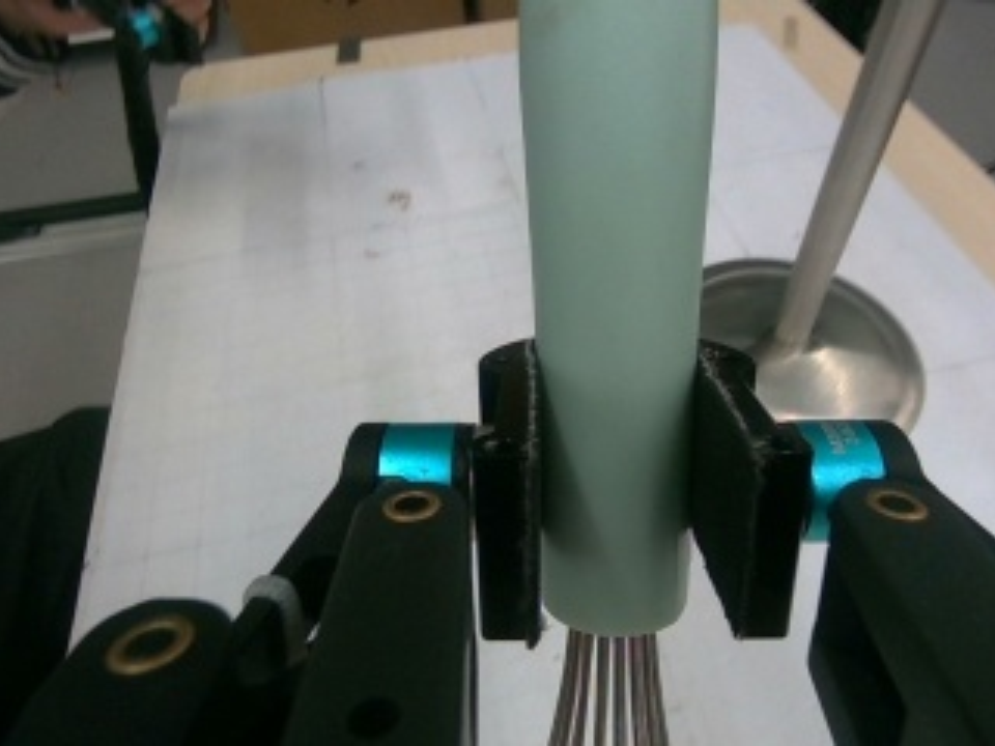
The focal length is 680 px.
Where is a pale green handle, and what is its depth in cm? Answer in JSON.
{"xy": [617, 54], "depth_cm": 7.8}
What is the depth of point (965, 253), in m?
0.423
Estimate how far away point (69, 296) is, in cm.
132.7
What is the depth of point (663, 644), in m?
0.277
